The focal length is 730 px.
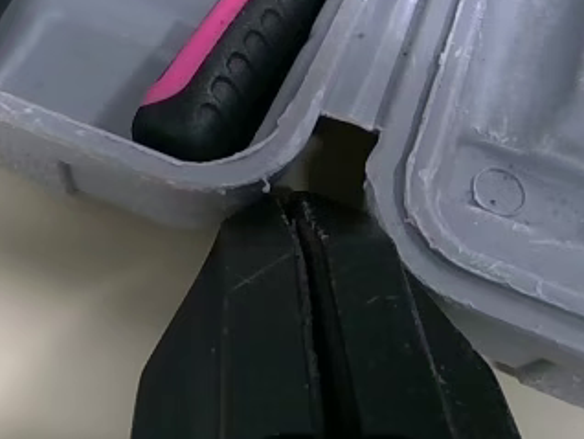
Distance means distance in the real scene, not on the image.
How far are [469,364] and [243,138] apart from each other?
44mm

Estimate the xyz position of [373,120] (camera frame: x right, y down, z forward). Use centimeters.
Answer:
(1.0, -1.2, 9.0)

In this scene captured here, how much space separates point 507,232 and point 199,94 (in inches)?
1.69

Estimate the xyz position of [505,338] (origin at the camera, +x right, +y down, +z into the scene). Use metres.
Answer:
(0.024, 0.013, 0.086)

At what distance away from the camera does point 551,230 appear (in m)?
0.107

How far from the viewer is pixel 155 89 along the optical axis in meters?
0.095

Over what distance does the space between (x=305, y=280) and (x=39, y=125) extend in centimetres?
4.0

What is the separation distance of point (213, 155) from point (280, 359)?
3.7cm

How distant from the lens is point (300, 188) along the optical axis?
94mm

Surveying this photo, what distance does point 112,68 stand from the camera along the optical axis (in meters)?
0.109

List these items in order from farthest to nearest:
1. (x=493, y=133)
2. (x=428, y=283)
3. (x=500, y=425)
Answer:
(x=493, y=133) > (x=428, y=283) > (x=500, y=425)

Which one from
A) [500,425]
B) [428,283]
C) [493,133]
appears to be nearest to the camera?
[500,425]

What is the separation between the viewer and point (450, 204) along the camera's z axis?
9.4 cm

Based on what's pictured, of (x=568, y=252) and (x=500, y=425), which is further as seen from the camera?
(x=568, y=252)

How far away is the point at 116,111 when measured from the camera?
10.5 centimetres

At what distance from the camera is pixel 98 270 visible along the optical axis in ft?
0.328

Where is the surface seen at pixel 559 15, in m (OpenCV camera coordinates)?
(0.044, -0.034, 0.122)

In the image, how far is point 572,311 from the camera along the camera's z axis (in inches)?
3.26

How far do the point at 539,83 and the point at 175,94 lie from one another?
2.29 inches

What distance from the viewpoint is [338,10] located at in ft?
0.323

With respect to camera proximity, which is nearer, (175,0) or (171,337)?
(171,337)

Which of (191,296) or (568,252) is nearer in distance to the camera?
(191,296)

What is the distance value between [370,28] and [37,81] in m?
0.051
